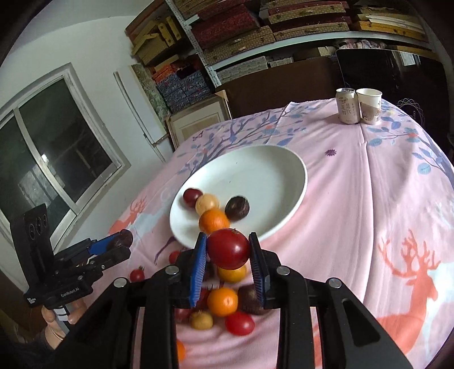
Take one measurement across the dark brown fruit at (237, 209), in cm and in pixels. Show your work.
Physical size: about 3.8 cm
Edges: (231, 197), (242, 218)
Size in pixels = sqrt((242 - 231)^2 + (218 - 197)^2) = 24 px
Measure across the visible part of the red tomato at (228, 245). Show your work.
Physical size: about 2.9 cm
Edges: (228, 228), (228, 269)
Size in pixels = 269 - 228 = 41 px
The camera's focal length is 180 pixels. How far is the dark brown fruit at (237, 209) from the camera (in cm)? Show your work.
Depth = focal length * physical size / size in pixels = 180 * 3.8 / 24 = 28.5 cm
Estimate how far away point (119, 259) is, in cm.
16.3
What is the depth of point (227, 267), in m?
0.112
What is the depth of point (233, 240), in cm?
11.2
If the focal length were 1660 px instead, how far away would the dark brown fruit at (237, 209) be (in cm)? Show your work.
Depth = focal length * physical size / size in pixels = 1660 * 3.8 / 24 = 262.8 cm
